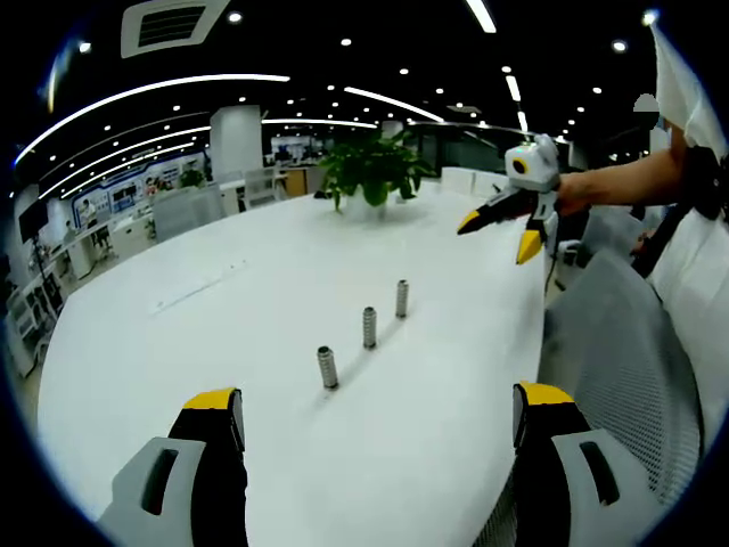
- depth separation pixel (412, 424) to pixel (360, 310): 164 mm.
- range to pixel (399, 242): 620 mm.
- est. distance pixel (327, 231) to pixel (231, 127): 5272 mm.
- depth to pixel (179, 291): 401 mm.
